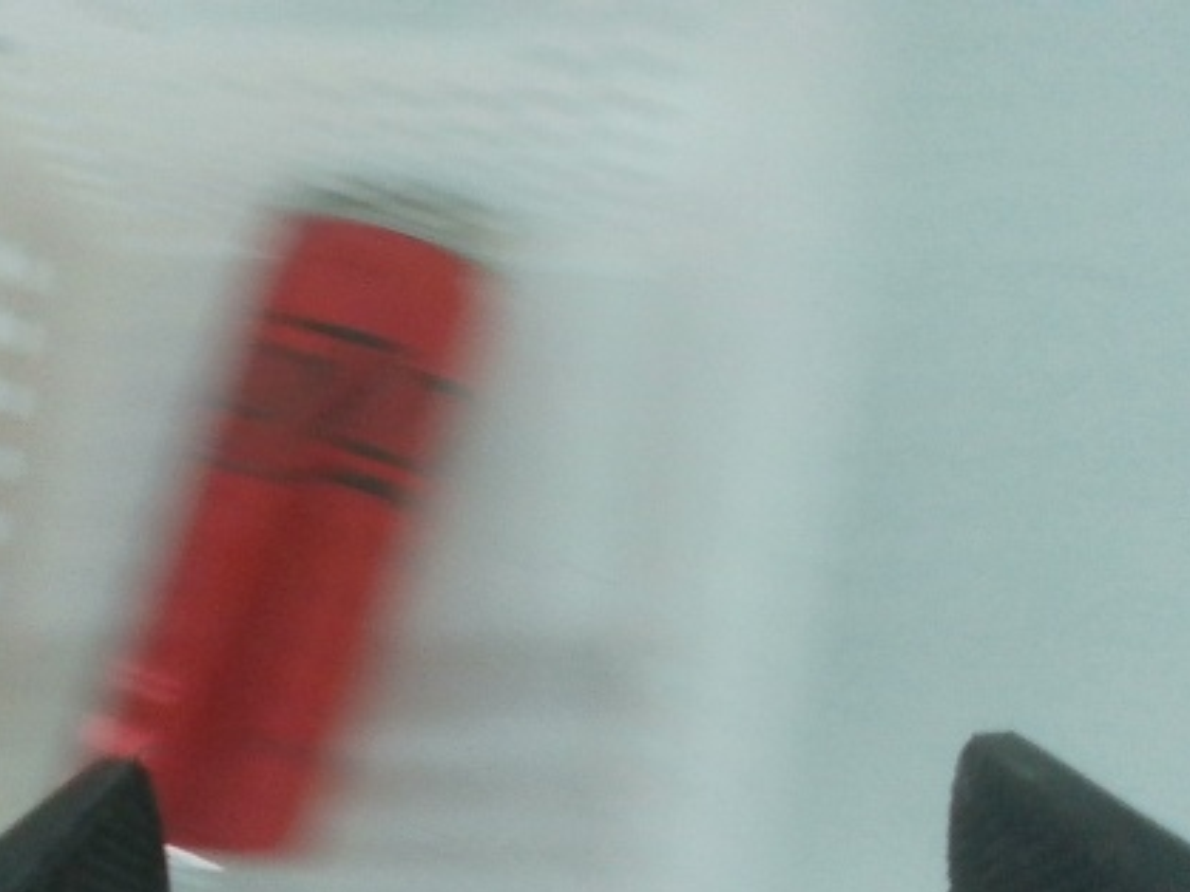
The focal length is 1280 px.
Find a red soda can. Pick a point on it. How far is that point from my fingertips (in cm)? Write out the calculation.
Where the fingertips would meet: pixel (567, 826), depth ≈ 11.9 cm
Red soda can: pixel (305, 526), depth ≈ 27.0 cm
Ahead = object depth - fingertip depth = 27.0 - 11.9 = 15.1 cm
Right of the fingertips ≈ -5.0 cm
Down from the fingertips ≈ -2.7 cm
Distance = sqrt(ahead^2 + right^2 + down^2) = sqrt(15.1^2 + (-5.0)^2 + (-2.7)^2) = 16.1 cm
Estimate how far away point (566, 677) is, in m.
0.314
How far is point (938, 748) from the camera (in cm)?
32.8
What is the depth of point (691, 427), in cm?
32.9
